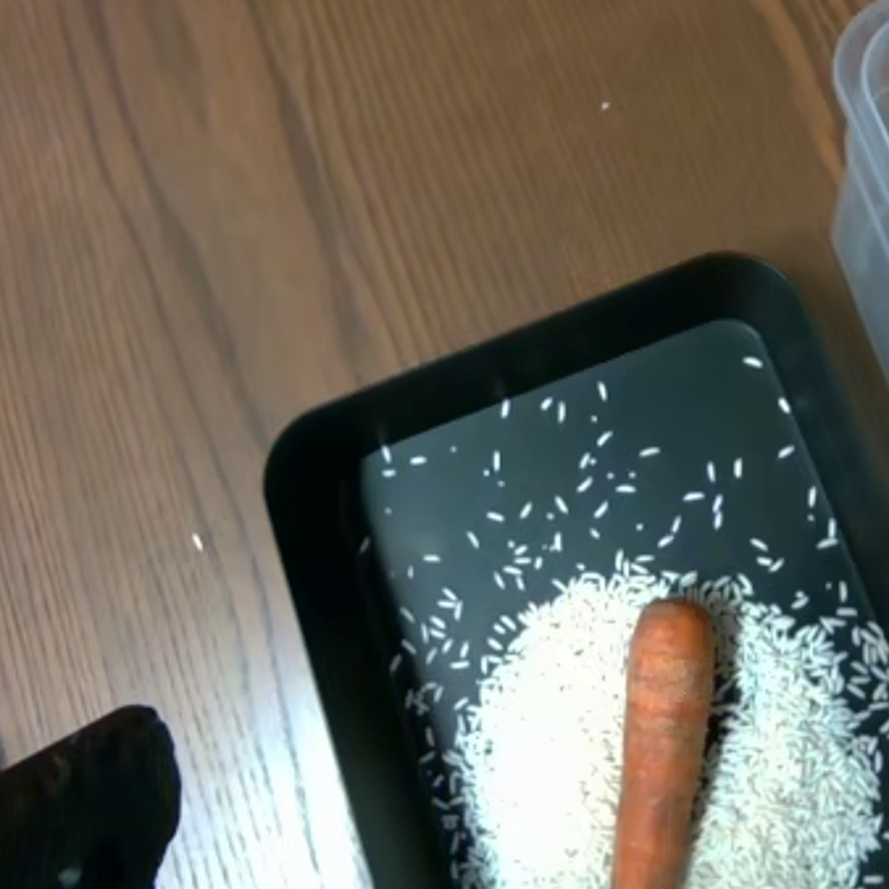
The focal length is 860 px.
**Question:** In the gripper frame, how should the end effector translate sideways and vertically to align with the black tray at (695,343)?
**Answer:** 1.8 inches to the right, 1.2 inches down

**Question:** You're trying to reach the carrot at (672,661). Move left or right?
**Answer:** right

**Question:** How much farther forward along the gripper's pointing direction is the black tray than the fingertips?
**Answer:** 8.8 inches

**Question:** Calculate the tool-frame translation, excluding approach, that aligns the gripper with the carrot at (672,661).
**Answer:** 1.3 inches to the right, 4.1 inches down

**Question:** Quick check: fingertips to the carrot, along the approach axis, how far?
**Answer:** 5.5 inches

